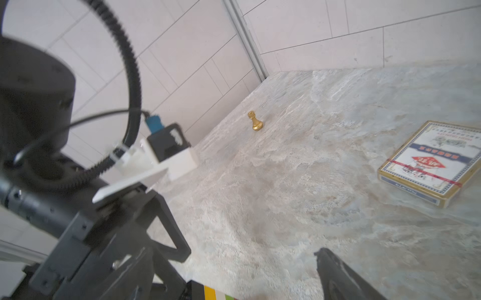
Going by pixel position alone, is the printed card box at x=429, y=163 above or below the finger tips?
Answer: In the image, the printed card box at x=429, y=163 is above the finger tips.
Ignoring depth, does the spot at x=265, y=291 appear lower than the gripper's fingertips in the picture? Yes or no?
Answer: Yes.
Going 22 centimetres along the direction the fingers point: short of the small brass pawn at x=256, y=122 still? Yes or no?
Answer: yes
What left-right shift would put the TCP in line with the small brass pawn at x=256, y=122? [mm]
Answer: From here, 58 millimetres right.
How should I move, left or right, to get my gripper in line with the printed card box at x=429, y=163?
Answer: For the printed card box at x=429, y=163, it's right.
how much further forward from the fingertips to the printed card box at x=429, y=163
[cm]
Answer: 10.0 centimetres.
